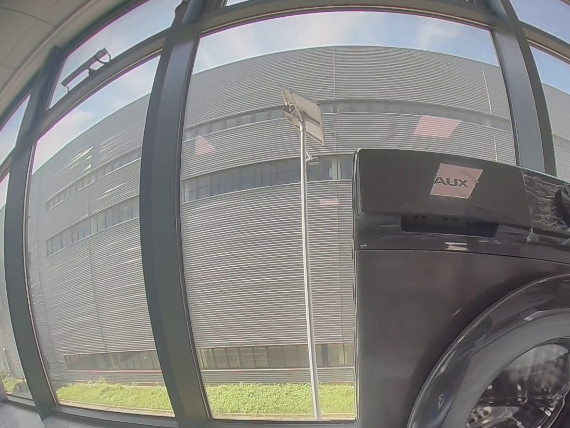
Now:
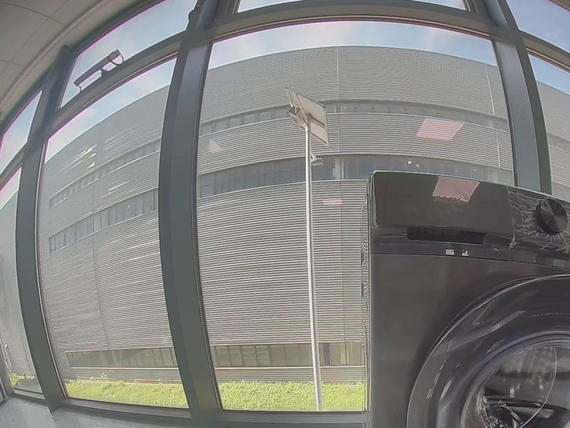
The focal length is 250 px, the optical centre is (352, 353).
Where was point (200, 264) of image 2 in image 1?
[190, 266]
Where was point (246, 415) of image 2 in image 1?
[237, 424]
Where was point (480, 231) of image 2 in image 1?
[490, 220]
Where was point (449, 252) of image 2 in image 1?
[452, 246]
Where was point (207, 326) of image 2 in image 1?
[196, 330]
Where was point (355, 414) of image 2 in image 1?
[349, 423]
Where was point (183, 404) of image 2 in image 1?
[172, 412]
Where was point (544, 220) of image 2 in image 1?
[566, 209]
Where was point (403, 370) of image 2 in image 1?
[398, 389]
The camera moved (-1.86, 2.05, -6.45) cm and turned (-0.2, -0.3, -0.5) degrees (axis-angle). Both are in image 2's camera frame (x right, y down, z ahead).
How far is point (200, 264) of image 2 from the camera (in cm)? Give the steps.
In image 1: (190, 266)
Lens distortion: too large to triangulate
Depth ≈ 94.0 cm
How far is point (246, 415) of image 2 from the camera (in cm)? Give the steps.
In image 1: (237, 424)
Lens distortion: too large to triangulate
Depth ≈ 113.4 cm
